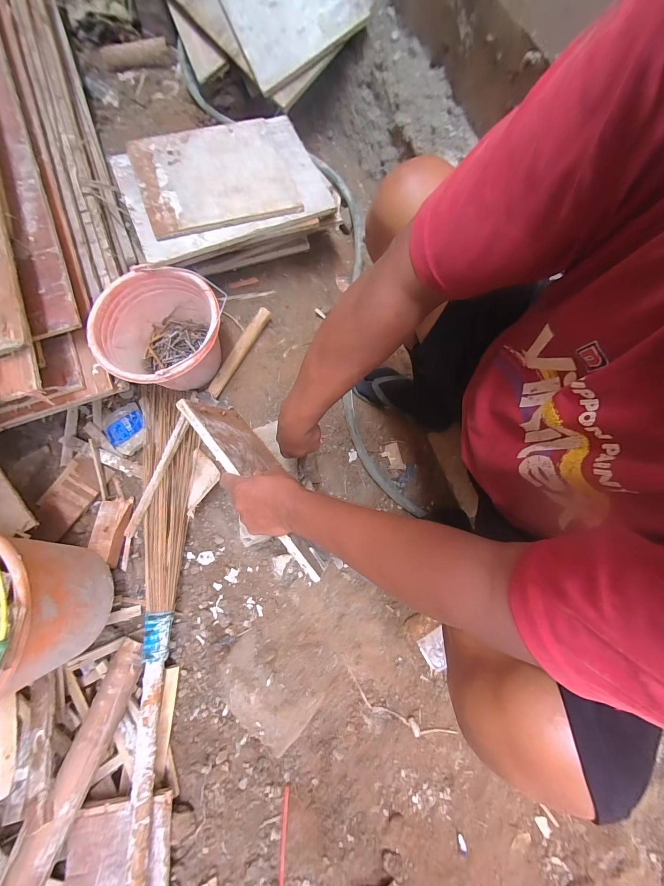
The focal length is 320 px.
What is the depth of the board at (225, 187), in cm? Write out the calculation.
Edges: (140, 194), (286, 163)
Physical span ≈ 32.1 cm
Span in pixels = √((286 − 140)² + (194 − 163)²) = 149 px
Distance = focal length × physical span / span in pixels = 320 × 32.1 / 149 = 68.9 cm
